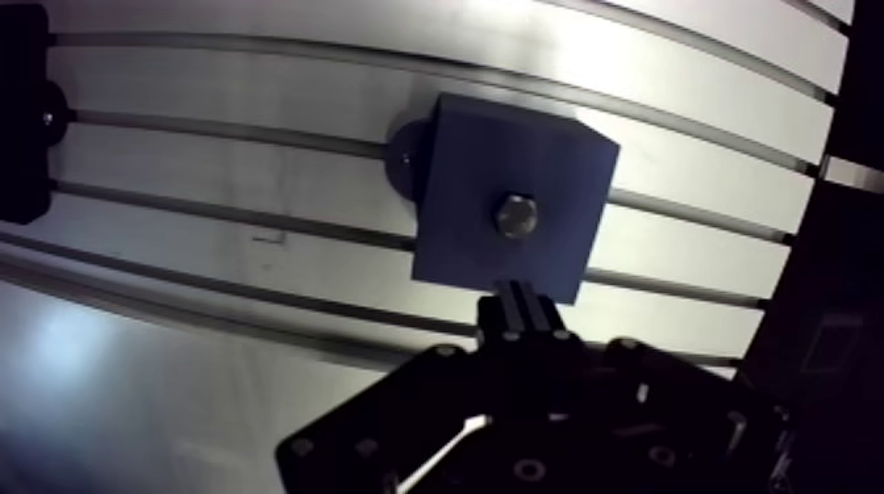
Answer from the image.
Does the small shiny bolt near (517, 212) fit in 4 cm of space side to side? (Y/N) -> Y
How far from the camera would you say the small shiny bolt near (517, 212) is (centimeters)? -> 20.0 cm
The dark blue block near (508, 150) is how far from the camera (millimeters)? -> 193 mm
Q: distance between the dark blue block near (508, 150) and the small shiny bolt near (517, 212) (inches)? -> 1.0 in
